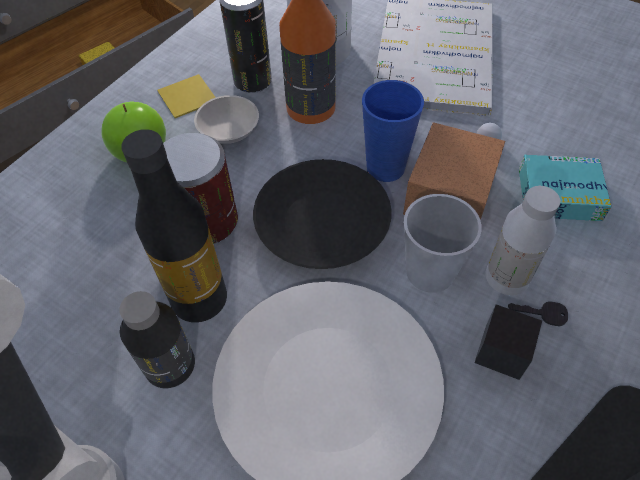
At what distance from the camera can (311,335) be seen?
602 millimetres

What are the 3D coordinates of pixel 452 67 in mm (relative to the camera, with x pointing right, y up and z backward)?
(181, 236, -817)

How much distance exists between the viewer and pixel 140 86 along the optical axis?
829 mm

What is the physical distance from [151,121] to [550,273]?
0.485 metres

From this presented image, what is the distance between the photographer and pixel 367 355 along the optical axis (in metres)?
0.588

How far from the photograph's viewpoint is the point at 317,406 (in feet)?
1.836

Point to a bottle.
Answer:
(155, 340)

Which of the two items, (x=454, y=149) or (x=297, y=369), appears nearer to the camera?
(x=297, y=369)

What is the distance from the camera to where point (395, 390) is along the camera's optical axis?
56.6cm

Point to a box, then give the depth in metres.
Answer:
[570, 184], 0.678 metres

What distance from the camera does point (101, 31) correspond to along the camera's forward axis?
1.774 m

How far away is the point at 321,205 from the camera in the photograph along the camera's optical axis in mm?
697

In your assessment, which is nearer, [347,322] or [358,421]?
[358,421]

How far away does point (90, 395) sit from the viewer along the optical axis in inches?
22.61

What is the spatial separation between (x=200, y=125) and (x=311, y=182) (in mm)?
170

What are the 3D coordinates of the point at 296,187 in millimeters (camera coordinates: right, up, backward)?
(-28, 62, -706)

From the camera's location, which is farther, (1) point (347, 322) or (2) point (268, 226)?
(2) point (268, 226)

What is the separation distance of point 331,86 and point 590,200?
0.333 m

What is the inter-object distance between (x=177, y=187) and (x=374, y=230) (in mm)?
251
